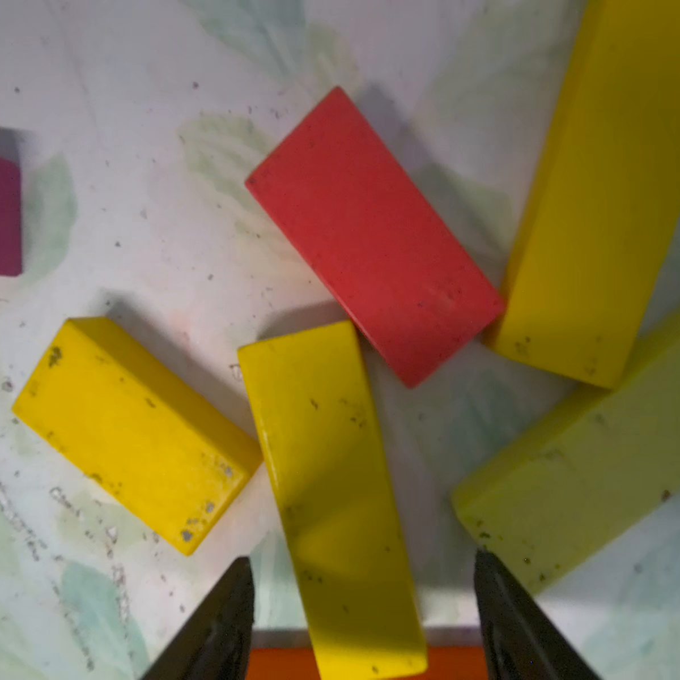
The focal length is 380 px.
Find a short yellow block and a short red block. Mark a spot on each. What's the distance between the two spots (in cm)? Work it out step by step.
Short yellow block: pixel (135, 432), depth ≈ 9.8 cm
Short red block: pixel (373, 235), depth ≈ 8.7 cm
Difference in the image plane ≈ 7.4 cm
Depth difference = 9.8 - 8.7 = 1.1 cm
Total distance = sqrt(difference in the image plane^2 + depth difference^2) = sqrt(7.4^2 + 1.1^2) = 7.5 cm
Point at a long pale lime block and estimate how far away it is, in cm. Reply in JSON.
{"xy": [642, 423], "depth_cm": 8.9}
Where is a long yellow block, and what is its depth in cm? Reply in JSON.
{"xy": [329, 488], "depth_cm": 9.7}
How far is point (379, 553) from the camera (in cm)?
9.8
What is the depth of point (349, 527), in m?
0.098
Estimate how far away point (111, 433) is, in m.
0.098
